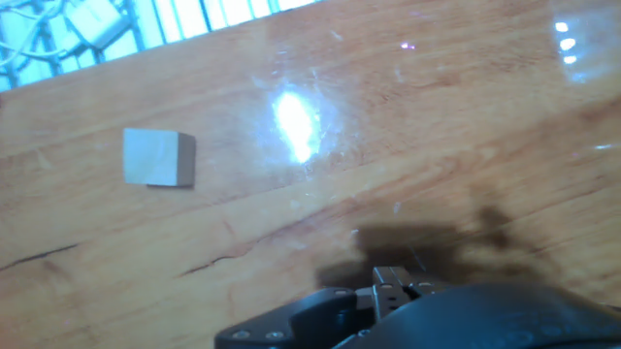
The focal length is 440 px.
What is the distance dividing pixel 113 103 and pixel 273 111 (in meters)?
0.160

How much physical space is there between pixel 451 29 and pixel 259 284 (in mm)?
317

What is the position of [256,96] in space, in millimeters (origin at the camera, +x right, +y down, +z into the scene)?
(-60, -80, 437)

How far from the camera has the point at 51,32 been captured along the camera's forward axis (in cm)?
44.0

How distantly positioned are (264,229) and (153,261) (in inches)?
4.55

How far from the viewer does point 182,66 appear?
0.438m

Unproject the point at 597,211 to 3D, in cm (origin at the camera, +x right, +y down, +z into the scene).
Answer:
(27.7, 3.5, 43.5)

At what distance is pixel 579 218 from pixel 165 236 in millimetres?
412

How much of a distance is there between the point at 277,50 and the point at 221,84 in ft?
0.212

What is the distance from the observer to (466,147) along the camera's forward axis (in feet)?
1.430

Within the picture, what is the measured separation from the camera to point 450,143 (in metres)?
0.436

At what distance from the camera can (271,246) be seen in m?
0.440

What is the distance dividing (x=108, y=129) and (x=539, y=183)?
432 millimetres

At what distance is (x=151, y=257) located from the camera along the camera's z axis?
1.449 feet

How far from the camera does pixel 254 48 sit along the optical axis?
437mm

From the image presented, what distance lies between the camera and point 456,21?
434 millimetres

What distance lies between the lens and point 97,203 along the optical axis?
44.1cm

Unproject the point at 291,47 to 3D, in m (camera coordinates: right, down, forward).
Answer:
(-0.025, -0.129, 0.436)
